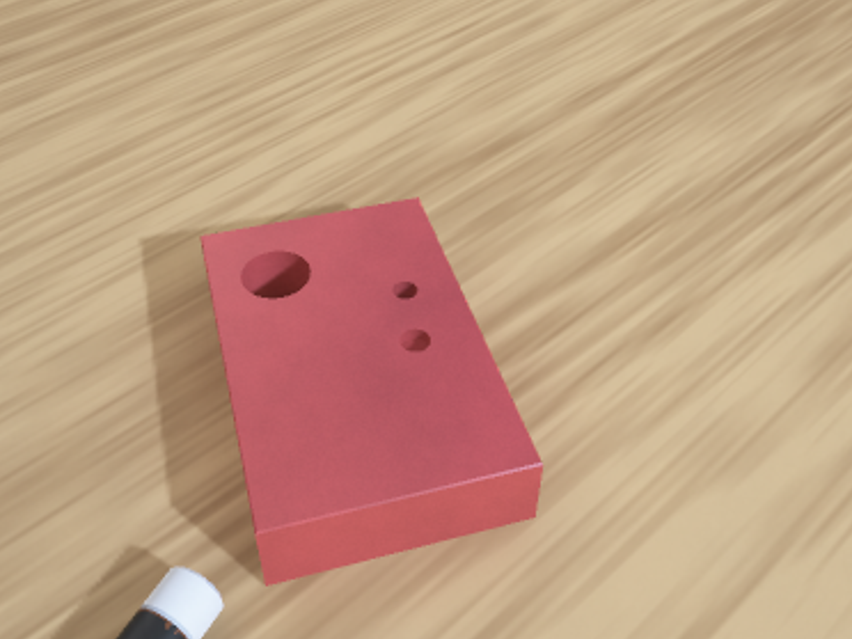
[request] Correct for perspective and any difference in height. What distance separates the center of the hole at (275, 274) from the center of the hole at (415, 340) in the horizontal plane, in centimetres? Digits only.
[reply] 5
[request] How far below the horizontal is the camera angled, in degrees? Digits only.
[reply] 46
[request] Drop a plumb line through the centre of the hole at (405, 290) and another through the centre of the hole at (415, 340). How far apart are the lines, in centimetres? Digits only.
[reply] 2
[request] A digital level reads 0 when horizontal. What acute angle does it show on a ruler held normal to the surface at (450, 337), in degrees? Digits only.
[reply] 90
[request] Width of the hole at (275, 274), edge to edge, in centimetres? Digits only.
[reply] 2
